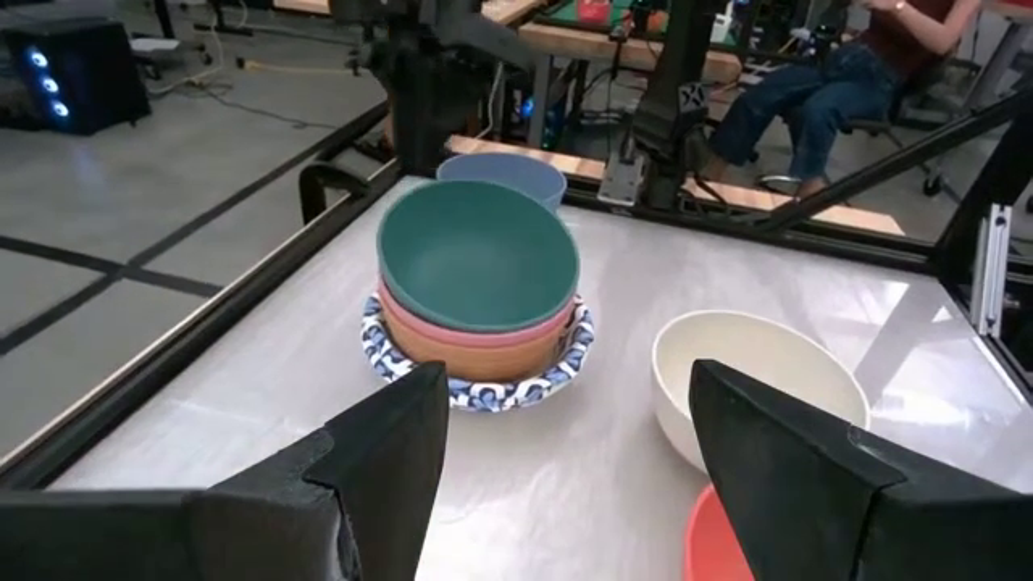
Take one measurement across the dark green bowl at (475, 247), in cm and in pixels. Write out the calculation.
Real size ≈ 15.0 cm
Edges: (380, 256), (577, 256)
Apparent size = 577 - 380 = 197 px
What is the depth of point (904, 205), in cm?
293.6
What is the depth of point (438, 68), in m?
0.362
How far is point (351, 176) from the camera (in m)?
0.681
